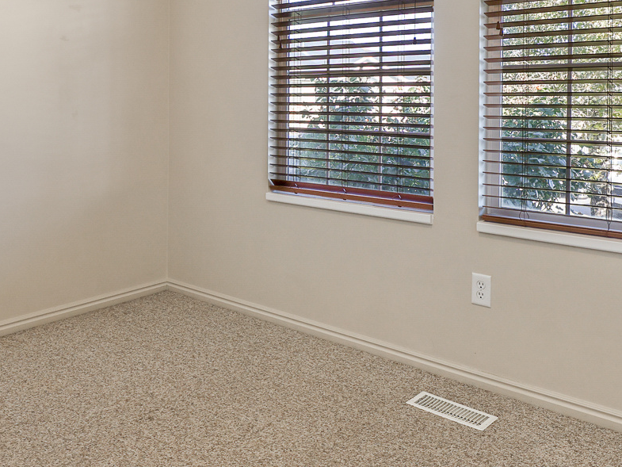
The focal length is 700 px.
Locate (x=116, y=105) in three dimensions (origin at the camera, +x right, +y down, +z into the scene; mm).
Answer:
(-1007, -663, 3475)

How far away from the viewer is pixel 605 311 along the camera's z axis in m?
2.54

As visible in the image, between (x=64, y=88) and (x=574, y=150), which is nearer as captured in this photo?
(x=574, y=150)

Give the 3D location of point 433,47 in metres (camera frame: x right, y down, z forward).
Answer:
(0.47, -0.73, 2.74)

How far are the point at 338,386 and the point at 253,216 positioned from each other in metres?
1.02

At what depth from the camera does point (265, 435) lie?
238 centimetres

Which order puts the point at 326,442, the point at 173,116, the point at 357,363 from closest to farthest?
the point at 326,442, the point at 357,363, the point at 173,116

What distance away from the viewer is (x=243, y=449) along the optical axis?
7.52 feet

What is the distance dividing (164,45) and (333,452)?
2323mm

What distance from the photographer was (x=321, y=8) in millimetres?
3108

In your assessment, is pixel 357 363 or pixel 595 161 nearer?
pixel 595 161

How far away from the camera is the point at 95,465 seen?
214 cm

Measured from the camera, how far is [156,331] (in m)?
3.27

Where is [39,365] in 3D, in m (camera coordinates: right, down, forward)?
(-1.11, 0.52, 2.84)

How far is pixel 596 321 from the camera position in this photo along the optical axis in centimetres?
256

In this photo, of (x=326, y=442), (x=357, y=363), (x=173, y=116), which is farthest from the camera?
(x=173, y=116)

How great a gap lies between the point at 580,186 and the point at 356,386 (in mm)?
1084

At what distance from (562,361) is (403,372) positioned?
23.7 inches

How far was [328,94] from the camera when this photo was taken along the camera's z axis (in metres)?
3.17

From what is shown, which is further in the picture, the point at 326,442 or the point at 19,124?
the point at 19,124

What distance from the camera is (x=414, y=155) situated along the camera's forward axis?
9.61ft

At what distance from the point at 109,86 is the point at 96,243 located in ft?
2.62

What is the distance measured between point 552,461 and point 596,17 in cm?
141
